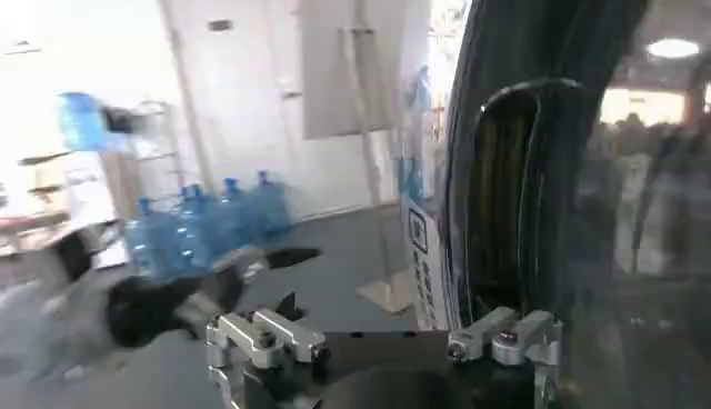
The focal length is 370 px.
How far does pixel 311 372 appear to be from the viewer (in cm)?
12.9

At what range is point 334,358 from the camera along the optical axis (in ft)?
0.451

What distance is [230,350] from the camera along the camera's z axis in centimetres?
14.9

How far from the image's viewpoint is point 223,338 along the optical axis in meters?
0.149
